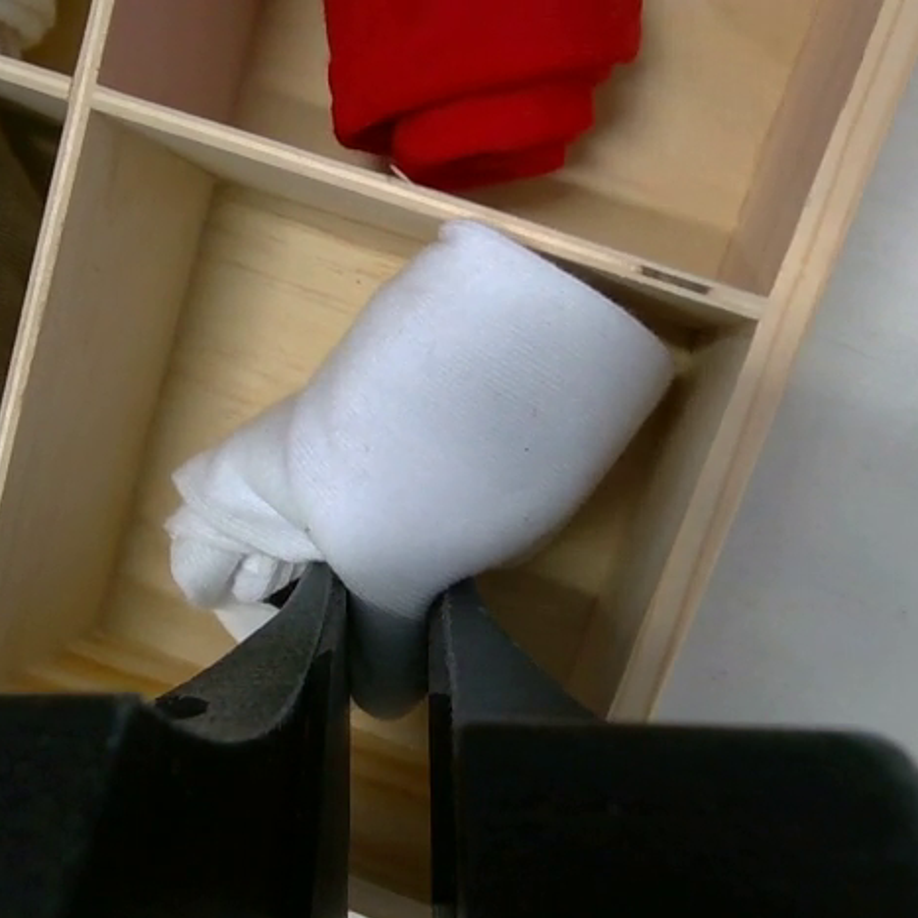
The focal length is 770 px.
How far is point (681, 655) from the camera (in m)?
0.16
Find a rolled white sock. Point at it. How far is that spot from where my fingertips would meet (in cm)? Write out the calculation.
Where the fingertips would meet: pixel (404, 568), depth ≈ 14.9 cm
Rolled white sock: pixel (459, 433), depth ≈ 11.1 cm
Forward = object depth − fingertip depth = 11.1 − 14.9 = -3.8 cm
Right of the fingertips ≈ 0.9 cm
Down from the fingertips ≈ -2.4 cm
Distance = √(forward² + right² + down²) = √((-3.8)² + 0.9² + (-2.4)²) = 4.6 cm
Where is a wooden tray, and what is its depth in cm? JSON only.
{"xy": [822, 197], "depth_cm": 10.4}
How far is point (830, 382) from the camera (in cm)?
15.2
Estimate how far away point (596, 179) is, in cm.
15.1
